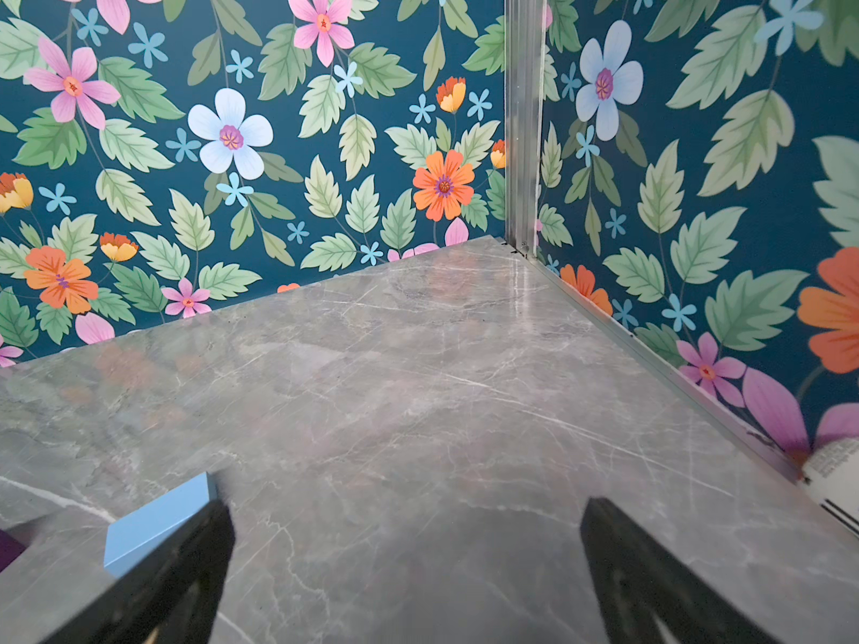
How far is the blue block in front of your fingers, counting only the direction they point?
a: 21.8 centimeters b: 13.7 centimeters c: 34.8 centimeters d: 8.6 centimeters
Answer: d
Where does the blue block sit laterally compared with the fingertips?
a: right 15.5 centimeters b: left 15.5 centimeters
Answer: b
